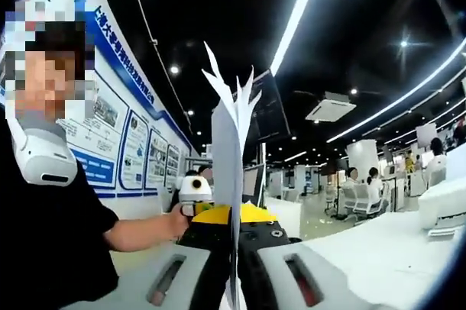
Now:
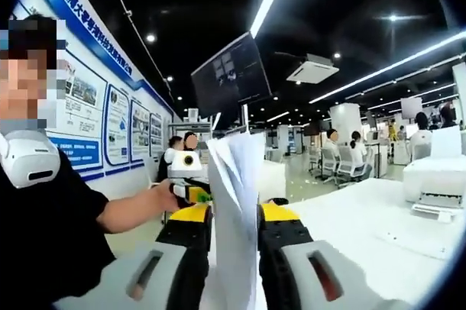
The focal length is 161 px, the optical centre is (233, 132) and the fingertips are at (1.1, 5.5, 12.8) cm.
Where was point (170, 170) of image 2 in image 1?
[181, 194]
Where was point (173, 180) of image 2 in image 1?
[184, 203]
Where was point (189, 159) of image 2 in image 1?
[198, 183]
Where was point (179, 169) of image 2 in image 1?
[189, 193]
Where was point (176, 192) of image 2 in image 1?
[185, 211]
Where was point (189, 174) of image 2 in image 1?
[199, 197]
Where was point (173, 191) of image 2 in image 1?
[182, 212]
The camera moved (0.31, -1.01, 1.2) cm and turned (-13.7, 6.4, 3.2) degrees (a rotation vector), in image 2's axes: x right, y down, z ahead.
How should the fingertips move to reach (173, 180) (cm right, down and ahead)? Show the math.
In image 1: (184, 203)
Lens distortion: too large to triangulate
Estimated depth ~ 32.3 cm
Right of the camera ~ -13.1 cm
Down from the camera ~ 10.4 cm
From the fingertips = (right, down, depth) - fingertips = (-13.1, 10.4, 32.3) - (1.1, 5.5, 12.8) = (-14.2, 4.9, 19.5) cm
Between the fingers? no
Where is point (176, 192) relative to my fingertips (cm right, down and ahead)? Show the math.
In image 1: (185, 211)
Lens distortion: too large to triangulate
Estimated depth ~ 29.0 cm
Right of the camera ~ -11.3 cm
Down from the camera ~ 11.7 cm
From the fingertips = (right, down, depth) - fingertips = (-11.3, 11.7, 29.0) - (1.1, 5.5, 12.8) = (-12.4, 6.2, 16.2) cm
Between the fingers? no
